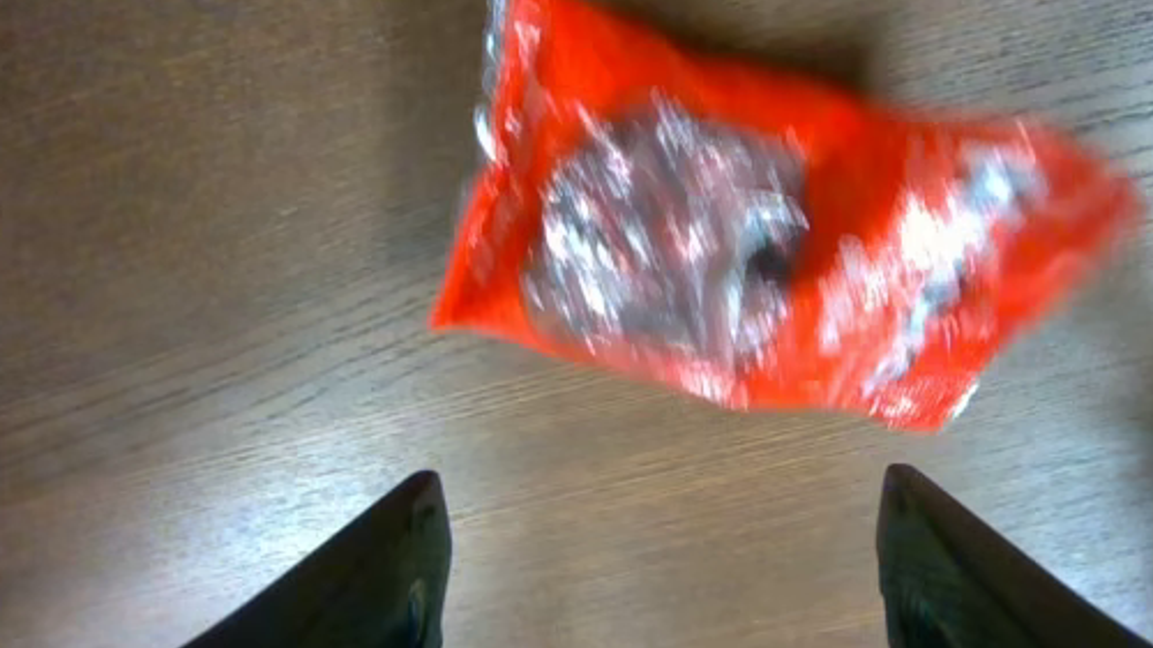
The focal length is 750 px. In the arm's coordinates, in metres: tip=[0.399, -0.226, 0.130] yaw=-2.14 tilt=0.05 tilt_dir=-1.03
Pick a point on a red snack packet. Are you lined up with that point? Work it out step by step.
Red snack packet: at (745, 238)
Spot straight below the gripper: (655, 209)
Offset right in the picture ≈ 0.024 m
Offset up in the picture ≈ -0.008 m
Picture right, in the arm's axes = (cos(yaw), sin(yaw)) = (cos(-2.14), sin(-2.14)) = (-0.539, -0.842)
Picture up, in the arm's axes = (-sin(yaw), cos(yaw)) = (0.842, -0.539)
Move = offset right × picture right + offset up × picture up = 0.024 × (-0.539, -0.842) + (-0.008) × (0.842, -0.539) = (-0.020, -0.016) m
Target = tip + move = (0.399, -0.226) + (-0.020, -0.016) = (0.379, -0.242) m
Length of the move = √((-0.020)² + (-0.016)²) = 0.026 m
Lined up (within 0.02 m)? 0.026 ≥ 0.02, so no
